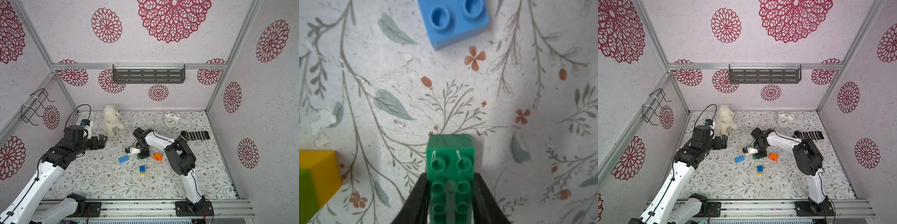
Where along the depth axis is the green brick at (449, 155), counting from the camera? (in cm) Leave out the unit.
7.9
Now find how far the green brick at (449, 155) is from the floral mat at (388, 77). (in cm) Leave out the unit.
6.4
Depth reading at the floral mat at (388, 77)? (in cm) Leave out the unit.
8.7
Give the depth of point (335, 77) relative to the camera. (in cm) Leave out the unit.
8.6
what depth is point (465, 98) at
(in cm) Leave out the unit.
9.2
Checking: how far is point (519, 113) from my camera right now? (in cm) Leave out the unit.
9.6
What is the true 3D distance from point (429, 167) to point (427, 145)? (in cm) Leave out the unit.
1.2
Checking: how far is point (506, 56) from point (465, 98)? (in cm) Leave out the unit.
3.8
